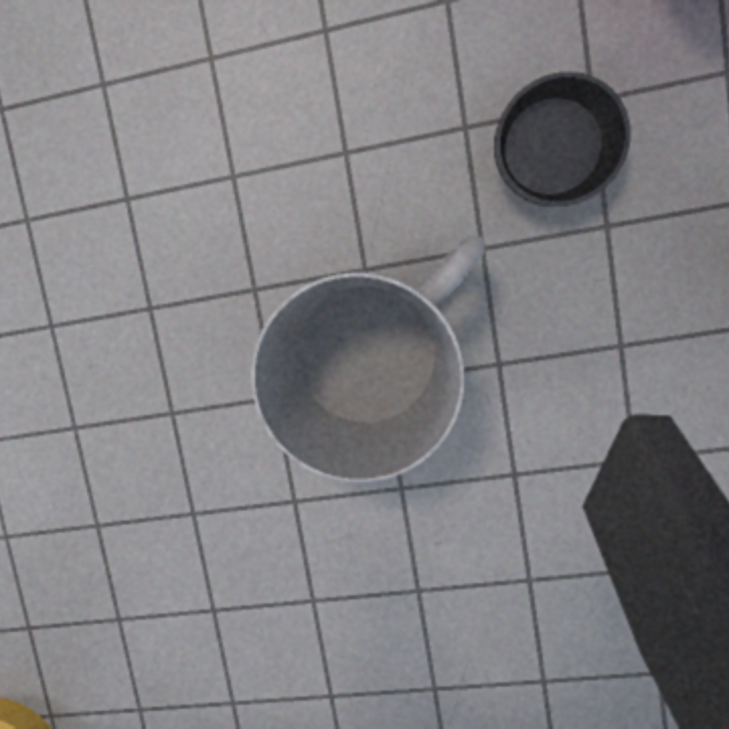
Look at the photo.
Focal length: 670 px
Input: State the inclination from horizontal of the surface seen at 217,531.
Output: 0°.
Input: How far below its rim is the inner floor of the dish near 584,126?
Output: 0.018 m.
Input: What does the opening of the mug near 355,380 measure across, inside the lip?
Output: 0.085 m.
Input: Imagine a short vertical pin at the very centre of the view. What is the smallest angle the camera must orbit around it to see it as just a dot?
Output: 10°.
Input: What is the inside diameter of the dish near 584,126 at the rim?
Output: 0.053 m.
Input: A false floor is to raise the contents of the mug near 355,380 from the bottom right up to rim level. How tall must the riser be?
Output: 0.071 m.
